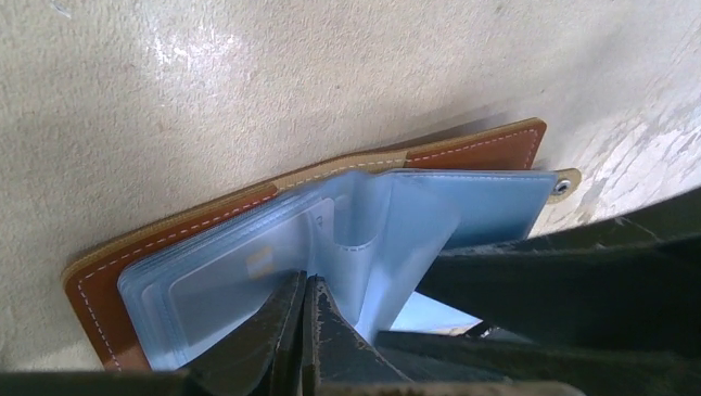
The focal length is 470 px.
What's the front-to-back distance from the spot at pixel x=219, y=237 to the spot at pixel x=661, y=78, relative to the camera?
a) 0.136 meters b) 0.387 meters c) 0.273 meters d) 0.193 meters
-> a
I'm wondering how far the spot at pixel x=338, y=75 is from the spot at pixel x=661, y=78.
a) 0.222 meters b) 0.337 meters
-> a
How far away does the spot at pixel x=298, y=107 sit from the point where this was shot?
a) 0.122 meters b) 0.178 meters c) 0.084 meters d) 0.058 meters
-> a
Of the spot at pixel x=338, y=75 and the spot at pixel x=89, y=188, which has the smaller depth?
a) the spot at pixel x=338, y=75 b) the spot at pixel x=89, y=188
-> b
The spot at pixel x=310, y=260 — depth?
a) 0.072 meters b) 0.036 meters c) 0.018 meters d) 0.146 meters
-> d
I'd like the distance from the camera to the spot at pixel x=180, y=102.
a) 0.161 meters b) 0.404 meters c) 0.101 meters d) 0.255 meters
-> c
